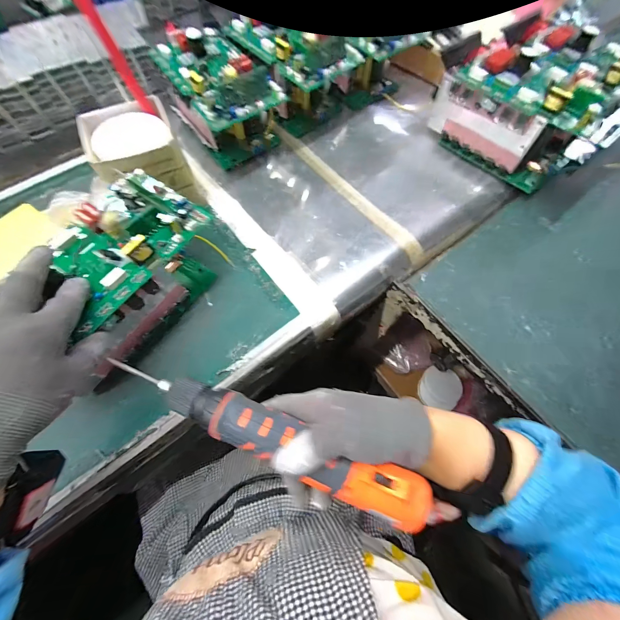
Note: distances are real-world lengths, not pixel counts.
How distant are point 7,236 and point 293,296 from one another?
1.397 ft

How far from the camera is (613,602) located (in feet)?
0.553

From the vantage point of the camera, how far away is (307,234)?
425 millimetres

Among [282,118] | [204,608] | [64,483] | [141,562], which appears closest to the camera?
[204,608]

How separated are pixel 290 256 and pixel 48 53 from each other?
591 mm

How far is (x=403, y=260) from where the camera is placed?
0.406 meters

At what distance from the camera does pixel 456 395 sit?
0.684 metres

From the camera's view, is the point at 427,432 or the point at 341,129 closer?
the point at 427,432

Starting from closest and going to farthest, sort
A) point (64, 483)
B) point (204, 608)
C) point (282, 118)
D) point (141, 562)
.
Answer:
point (204, 608) < point (64, 483) < point (141, 562) < point (282, 118)

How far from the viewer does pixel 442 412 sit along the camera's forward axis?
0.226 m

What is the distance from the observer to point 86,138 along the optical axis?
36.4 cm

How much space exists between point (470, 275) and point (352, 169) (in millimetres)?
261

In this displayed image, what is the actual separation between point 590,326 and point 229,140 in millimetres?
627

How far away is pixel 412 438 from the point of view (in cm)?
20.6

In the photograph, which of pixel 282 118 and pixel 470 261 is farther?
pixel 282 118

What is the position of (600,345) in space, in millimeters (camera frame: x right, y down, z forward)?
(376, 47, 356)

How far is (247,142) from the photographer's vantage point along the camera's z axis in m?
0.501

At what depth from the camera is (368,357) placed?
2.305ft

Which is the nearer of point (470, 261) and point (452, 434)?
point (452, 434)

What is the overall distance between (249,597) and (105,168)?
1.529 feet

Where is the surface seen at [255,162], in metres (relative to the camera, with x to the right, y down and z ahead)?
(-0.099, -0.267, 0.497)

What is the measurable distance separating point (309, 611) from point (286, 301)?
29.0 cm

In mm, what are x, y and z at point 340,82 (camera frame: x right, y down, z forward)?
(59, -439, 531)
